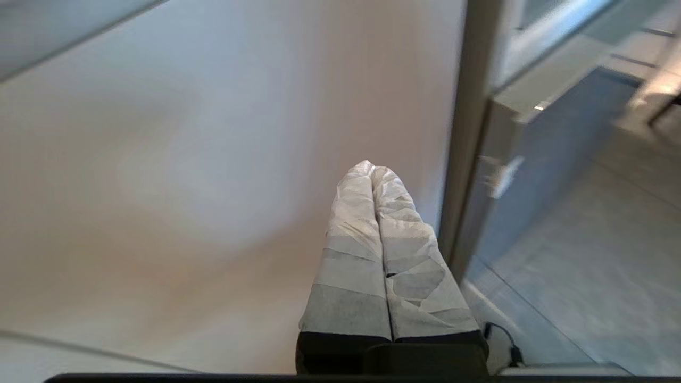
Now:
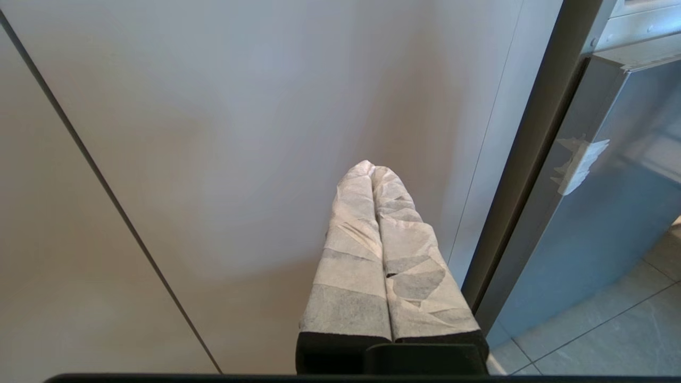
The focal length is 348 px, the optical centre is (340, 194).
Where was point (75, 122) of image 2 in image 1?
[93, 347]
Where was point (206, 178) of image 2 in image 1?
[201, 317]
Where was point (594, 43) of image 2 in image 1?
[494, 83]
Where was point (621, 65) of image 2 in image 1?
[517, 112]
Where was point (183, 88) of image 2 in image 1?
[161, 291]
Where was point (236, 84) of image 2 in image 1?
[200, 268]
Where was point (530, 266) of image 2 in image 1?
[483, 236]
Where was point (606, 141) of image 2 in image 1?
[521, 156]
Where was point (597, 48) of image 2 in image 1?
[499, 84]
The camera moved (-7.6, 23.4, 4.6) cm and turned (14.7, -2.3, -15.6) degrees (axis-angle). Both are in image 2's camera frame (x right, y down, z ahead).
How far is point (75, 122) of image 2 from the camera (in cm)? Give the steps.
In image 1: (93, 347)
Lens distortion: small
With the camera's turn undone = (93, 347) rotated by (-14.7, 2.3, 15.6) degrees = (35, 377)
Disparity in y = 377 − 122 = 255 px
Pixels from centre = 377 − 194 = 183 px
Depth = (focal length × move down − pixels from centre × move ahead) / disparity = (348 × 23.4 − 183 × 4.6) / 255 = (8143.2 − 841.8) / 255 = 7301.4 / 255 = 28.6 cm
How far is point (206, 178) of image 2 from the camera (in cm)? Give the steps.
In image 1: (201, 317)
Lens distortion: small
With the camera's turn undone = (201, 317) rotated by (-14.7, 2.3, 15.6) degrees = (158, 378)
Disparity in y = 378 − 178 = 200 px
Pixels from centre = 378 − 194 = 184 px
Depth = (focal length × move down − pixels from centre × move ahead) / disparity = (348 × 23.4 − 184 × 4.6) / 200 = (8143.2 − 846.4) / 200 = 7296.8 / 200 = 36.5 cm
